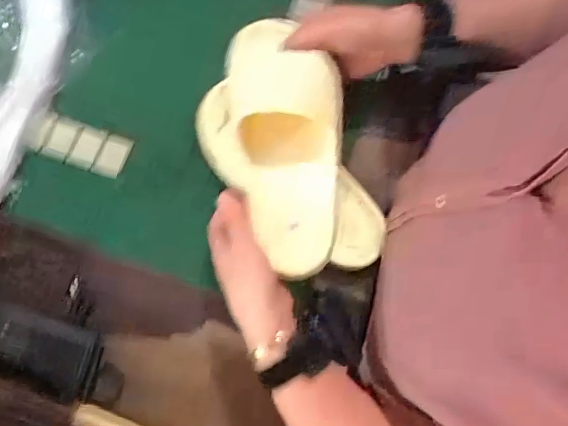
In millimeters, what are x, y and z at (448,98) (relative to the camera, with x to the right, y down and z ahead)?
(169, -117, 501)

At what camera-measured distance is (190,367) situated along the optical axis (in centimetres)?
50.5

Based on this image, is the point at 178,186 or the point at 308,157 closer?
the point at 308,157

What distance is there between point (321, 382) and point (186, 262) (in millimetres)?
206

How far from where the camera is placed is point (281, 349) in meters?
0.392

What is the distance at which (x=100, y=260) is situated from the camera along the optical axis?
51.6 centimetres

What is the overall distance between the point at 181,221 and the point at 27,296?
17.2cm

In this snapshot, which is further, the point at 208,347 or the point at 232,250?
the point at 208,347

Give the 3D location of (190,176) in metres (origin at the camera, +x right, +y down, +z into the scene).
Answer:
(-0.104, -0.040, 0.543)

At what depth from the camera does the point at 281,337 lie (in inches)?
15.72

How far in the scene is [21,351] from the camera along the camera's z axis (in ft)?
1.614

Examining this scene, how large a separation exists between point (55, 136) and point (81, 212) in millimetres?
93

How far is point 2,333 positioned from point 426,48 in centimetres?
51.0

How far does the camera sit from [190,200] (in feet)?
1.770

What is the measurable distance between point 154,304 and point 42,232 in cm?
14.1

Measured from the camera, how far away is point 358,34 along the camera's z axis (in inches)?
17.99

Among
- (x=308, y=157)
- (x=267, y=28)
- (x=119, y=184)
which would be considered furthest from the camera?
(x=119, y=184)

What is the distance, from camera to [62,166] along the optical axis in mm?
533

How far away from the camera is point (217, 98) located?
0.508m

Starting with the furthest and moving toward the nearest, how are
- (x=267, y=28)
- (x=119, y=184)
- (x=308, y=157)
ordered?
(x=119, y=184)
(x=267, y=28)
(x=308, y=157)

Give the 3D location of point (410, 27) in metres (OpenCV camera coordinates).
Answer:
(0.119, -0.175, 0.460)

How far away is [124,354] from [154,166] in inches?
7.94

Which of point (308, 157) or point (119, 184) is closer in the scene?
point (308, 157)
